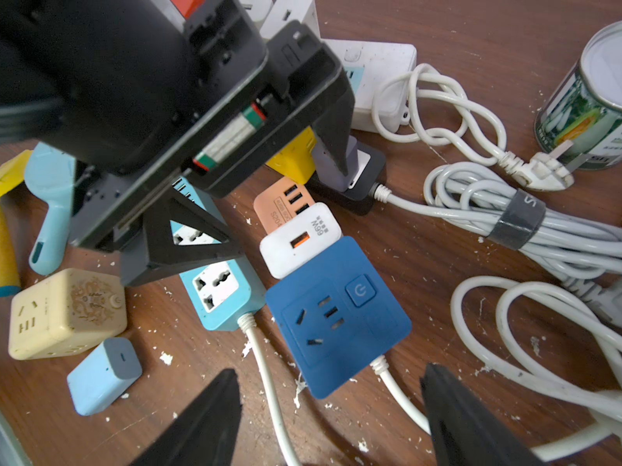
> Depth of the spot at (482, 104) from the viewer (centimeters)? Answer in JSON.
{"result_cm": 25.5}
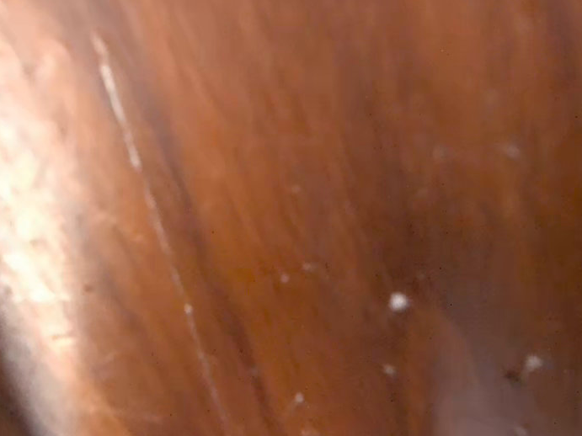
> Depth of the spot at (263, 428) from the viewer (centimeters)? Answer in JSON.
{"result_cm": 7.7}
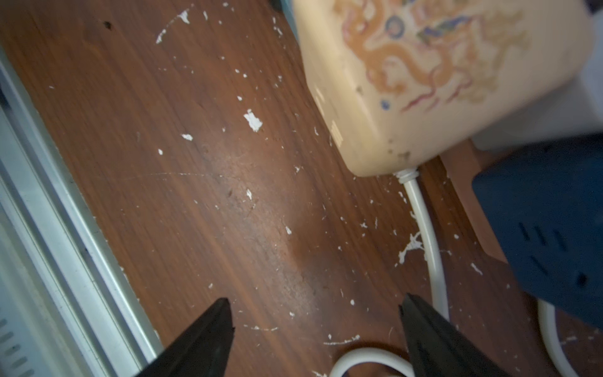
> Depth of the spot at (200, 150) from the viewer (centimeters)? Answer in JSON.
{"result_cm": 15.7}
